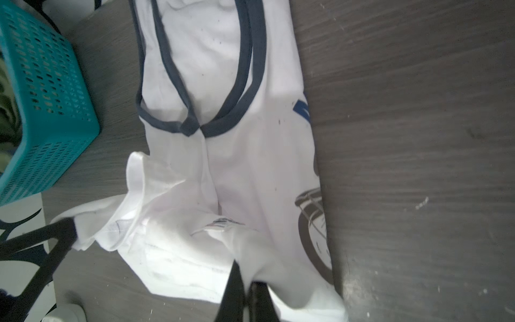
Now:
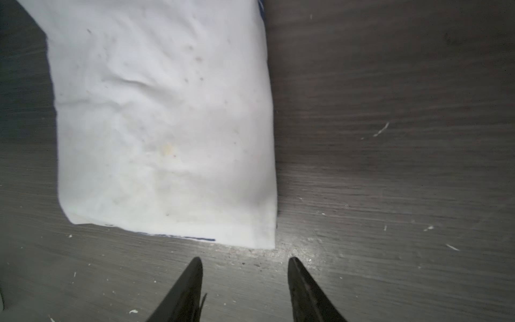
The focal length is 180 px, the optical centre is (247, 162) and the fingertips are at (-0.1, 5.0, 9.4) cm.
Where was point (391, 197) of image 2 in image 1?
[439, 261]
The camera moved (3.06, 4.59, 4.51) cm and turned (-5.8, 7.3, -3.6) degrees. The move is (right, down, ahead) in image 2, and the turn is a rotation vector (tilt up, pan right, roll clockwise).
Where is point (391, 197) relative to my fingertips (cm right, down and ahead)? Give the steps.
Same point in image 1: (439, 261)
Lens distortion: small, but non-square pixels can throw off triangulation
Depth by eye ≈ 13.1 cm
Right of the camera = (x − centre x) × depth / focal length = (391 − 247) × 13.1 / 180 = 10.5 cm
Down from the camera = (y − centre y) × depth / focal length = (197 − 162) × 13.1 / 180 = 2.5 cm
Offset = (right, down, depth) − fingertips = (10.5, 2.5, 13.1) − (-0.1, 5.0, 9.4) = (10.6, -2.5, 3.7) cm
If I closed now, would that point be between the fingertips? no
